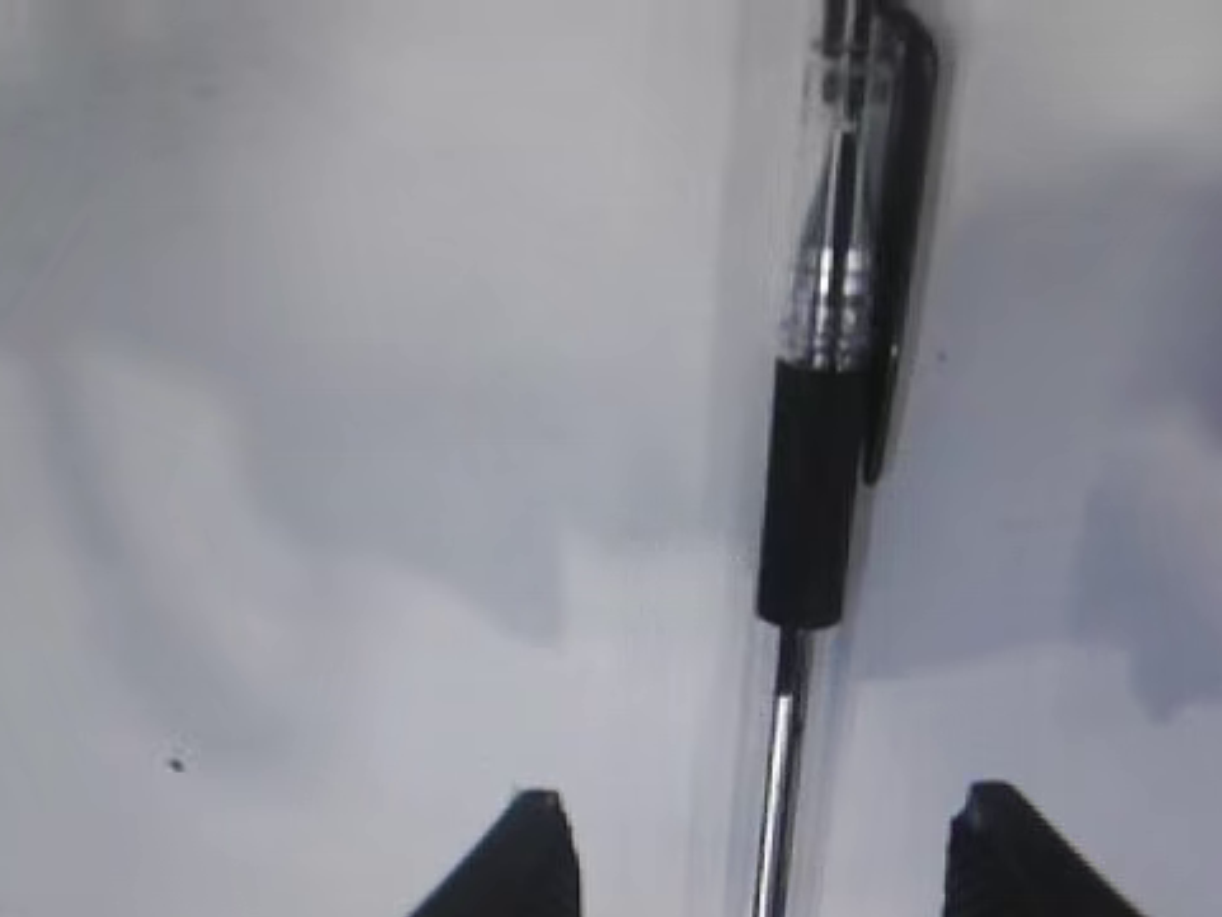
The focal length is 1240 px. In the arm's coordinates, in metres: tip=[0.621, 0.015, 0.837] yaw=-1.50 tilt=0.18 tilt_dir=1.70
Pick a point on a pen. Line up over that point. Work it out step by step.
Pen: pixel (811, 483)
Going straight down, the gripper lands at: (797, 654)
Gap right in the picture ≈ 0.002 m
Gap up in the picture ≈ 0.025 m
Picture right, in the arm's axes = (cos(yaw), sin(yaw)) = (cos(-1.50), sin(-1.50)) = (0.071, -0.997)
Picture up, in the arm's axes = (-sin(yaw), cos(yaw)) = (0.997, 0.071)
Move = gap right × picture right + gap up × picture up = 0.002 × (0.071, -0.997) + 0.025 × (0.997, 0.071) = (0.025, 0.000) m
New position = tip + move = (0.621, 0.015) + (0.025, 0.000) = (0.646, 0.015) m
Distance to move = √(0.025² + 0.000²) = 0.025 m
Lined up already (within 0.02 m)? 0.025 ≥ 0.02, so no
